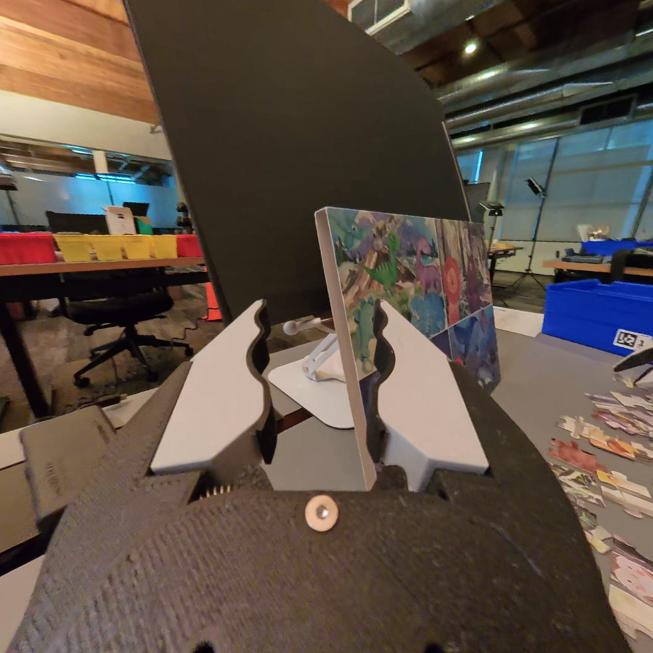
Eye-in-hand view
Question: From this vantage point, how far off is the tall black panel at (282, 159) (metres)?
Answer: Approximately 0.200 m

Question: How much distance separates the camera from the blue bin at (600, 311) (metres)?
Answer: Approximately 0.490 m

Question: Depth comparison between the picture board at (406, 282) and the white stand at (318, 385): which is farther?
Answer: The white stand

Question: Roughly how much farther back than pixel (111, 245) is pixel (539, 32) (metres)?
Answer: Approximately 2.075 m

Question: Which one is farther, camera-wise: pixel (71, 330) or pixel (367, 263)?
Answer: Pixel (71, 330)

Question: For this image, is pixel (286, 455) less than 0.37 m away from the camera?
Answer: Yes

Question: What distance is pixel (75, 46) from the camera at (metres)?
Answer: Approximately 3.545 m

